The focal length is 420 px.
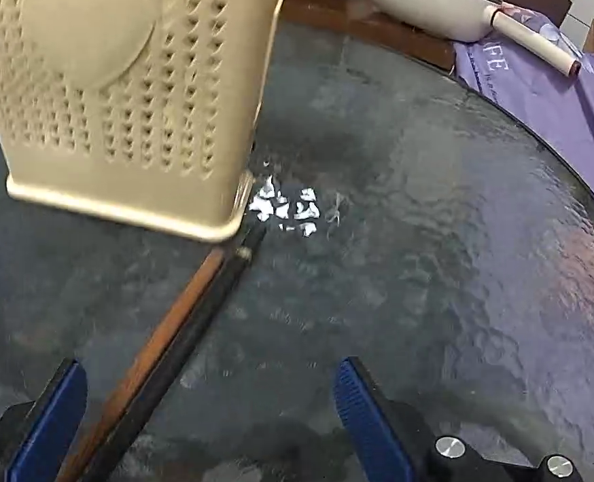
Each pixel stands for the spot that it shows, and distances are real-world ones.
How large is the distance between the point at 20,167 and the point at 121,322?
0.343 feet

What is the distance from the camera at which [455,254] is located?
23.6cm

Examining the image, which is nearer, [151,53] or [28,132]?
[151,53]

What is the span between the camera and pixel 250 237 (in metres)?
0.206

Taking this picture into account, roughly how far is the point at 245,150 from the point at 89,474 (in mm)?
140

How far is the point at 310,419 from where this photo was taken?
0.146m

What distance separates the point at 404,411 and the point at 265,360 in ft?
0.258

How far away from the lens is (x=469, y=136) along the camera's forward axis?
37.2 centimetres

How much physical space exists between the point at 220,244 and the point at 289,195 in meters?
0.059

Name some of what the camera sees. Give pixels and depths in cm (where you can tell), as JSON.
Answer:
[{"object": "cream perforated utensil holder", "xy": [121, 72], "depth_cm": 14.1}, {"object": "round glass table", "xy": [482, 235]}]

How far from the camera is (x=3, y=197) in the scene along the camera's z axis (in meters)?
0.189

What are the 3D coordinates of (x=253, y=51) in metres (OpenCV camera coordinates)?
(-0.013, -0.067, 0.137)

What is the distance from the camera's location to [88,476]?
0.106 meters

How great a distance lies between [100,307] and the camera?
0.517 feet

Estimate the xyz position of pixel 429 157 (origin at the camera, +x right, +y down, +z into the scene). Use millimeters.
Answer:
(107, -66, 317)

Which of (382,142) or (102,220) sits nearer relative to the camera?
(102,220)

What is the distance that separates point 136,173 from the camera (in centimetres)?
17.6

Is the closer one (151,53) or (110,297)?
(151,53)
